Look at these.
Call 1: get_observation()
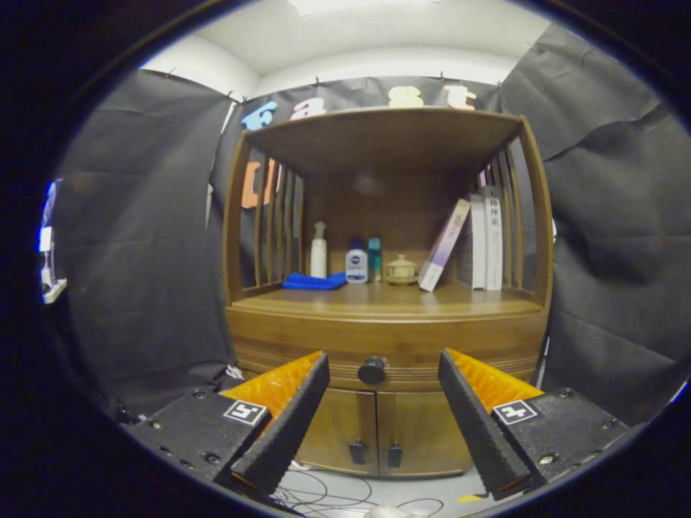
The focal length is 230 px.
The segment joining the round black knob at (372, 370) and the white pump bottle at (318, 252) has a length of 0.443 m.
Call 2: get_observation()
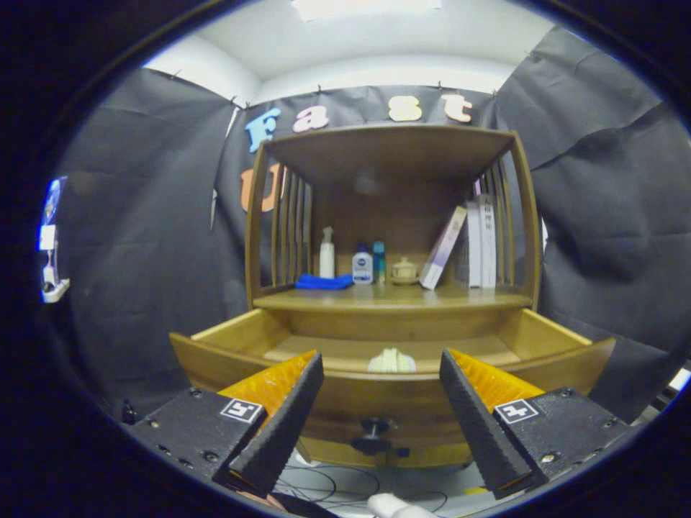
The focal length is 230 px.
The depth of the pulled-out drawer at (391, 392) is 0.162 m.
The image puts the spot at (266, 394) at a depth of 0.088 m.
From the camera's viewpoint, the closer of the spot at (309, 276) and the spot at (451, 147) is the spot at (451, 147).
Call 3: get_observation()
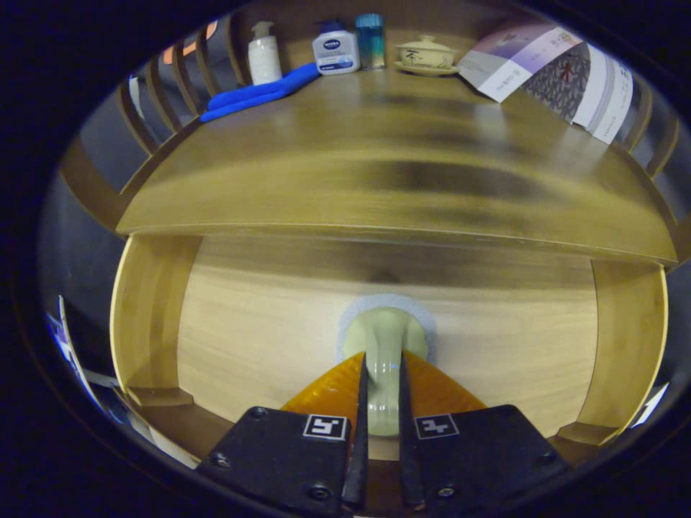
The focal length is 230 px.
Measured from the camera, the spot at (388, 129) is 0.132 m away.
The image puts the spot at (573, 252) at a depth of 0.078 m.
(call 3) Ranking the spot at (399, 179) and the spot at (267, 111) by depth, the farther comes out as the spot at (267, 111).
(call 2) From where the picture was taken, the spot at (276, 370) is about 0.114 m away.
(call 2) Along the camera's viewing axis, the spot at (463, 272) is 0.566 m out.
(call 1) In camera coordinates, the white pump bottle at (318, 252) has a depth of 0.661 m.
